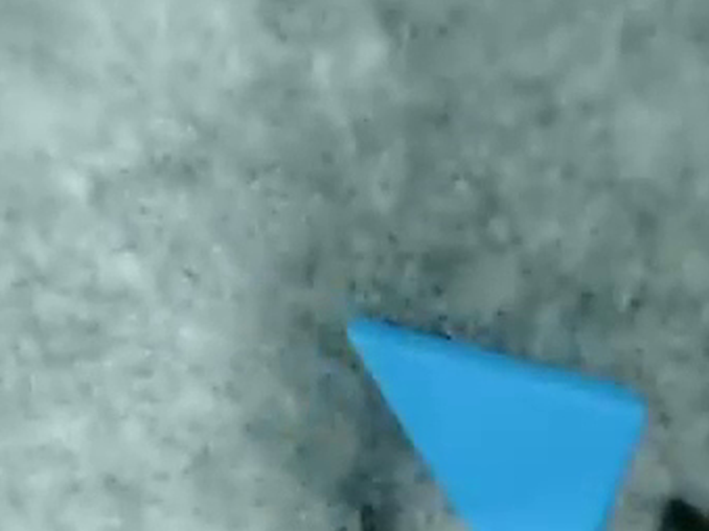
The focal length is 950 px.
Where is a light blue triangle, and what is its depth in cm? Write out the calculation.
Location: (519, 452)
Endpoints: (446, 490), (616, 384)
Apparent size = √((616 − 446)² + (490 − 384)²) = 200 px
Physical size ≈ 2.5 cm
Distance from the camera = focal length × physical size ÷ apparent size = 950 × 2.5 ÷ 200 = 11.9 cm
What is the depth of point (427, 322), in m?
0.119
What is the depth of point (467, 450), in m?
0.119
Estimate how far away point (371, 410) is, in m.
0.124
